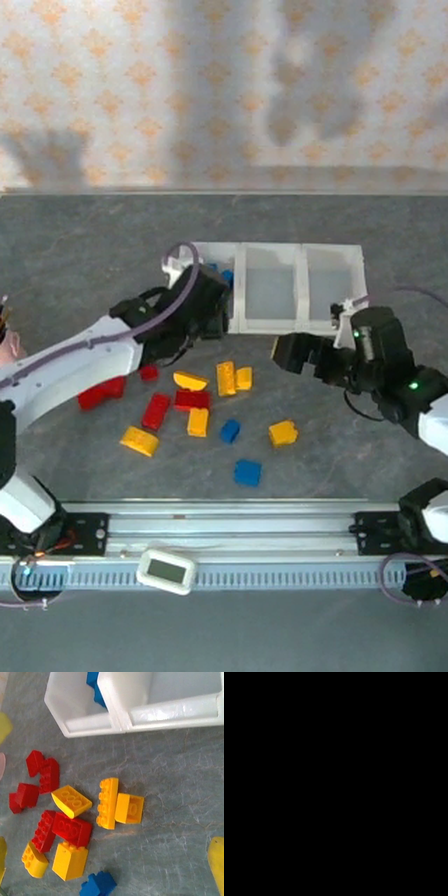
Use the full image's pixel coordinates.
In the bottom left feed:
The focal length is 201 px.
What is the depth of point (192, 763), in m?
0.214
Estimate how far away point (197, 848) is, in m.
0.195
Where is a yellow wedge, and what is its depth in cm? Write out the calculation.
Position in the image: (71, 800)
Edges: (61, 810), (78, 792)
Size in the image = √((78 − 61)² + (810 − 792)²) = 25 px
True size ≈ 3.8 cm
Distance = focal length × true size ÷ size in the image = 201 × 3.8 ÷ 25 = 30.6 cm
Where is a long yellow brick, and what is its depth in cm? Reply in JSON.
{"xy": [107, 802], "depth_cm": 25.4}
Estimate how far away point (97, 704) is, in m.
0.332
